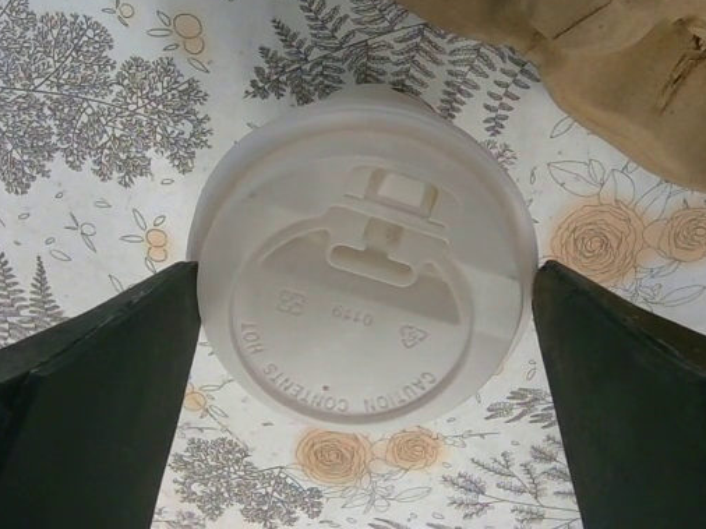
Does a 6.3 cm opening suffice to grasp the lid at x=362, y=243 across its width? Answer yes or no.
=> no
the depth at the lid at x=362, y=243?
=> 5.4 in
